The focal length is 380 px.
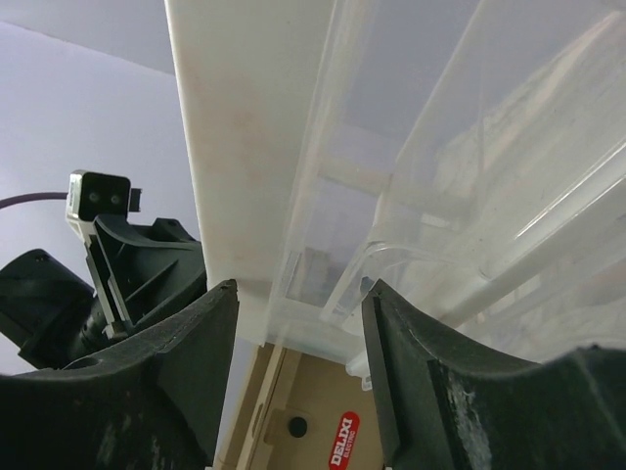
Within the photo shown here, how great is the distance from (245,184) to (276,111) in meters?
0.027

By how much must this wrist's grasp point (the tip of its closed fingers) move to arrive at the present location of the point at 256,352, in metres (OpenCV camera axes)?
(-0.072, 0.130, 0.354)

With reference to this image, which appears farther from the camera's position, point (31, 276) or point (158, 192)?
point (158, 192)

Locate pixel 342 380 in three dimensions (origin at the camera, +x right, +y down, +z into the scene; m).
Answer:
(0.034, 0.184, 0.494)

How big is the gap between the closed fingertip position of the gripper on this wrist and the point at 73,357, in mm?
277

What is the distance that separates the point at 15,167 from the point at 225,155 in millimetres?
849

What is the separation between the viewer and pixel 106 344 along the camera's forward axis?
303mm

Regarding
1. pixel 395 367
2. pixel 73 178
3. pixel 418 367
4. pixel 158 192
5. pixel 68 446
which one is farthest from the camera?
pixel 158 192

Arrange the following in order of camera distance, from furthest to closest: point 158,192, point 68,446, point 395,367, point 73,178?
point 158,192, point 73,178, point 395,367, point 68,446

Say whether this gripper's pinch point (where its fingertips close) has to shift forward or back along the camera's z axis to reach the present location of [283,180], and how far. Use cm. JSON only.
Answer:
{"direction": "back", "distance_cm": 4.1}

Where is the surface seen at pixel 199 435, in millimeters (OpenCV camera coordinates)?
(-31, 52, 100)

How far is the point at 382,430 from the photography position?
116mm

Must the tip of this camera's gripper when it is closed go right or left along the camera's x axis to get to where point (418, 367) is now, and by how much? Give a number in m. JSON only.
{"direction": "right", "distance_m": 0.026}

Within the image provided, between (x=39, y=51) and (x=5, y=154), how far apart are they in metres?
0.215

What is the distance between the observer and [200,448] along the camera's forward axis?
0.101 m

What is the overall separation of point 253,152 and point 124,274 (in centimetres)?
21.5

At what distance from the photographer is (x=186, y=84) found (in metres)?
0.086

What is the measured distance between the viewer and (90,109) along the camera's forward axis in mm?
749

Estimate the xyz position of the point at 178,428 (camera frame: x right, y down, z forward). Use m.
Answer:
(-0.031, 0.043, 0.086)

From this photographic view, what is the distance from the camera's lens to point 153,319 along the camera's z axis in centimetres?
25.0

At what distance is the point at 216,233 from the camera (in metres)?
0.132

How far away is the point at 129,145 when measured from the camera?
29.53 inches

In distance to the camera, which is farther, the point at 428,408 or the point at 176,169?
the point at 176,169

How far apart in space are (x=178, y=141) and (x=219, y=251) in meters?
0.688

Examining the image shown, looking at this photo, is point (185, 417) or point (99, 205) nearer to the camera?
point (185, 417)

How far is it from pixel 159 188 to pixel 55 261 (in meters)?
0.435

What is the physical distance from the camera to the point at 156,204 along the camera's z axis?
747 millimetres
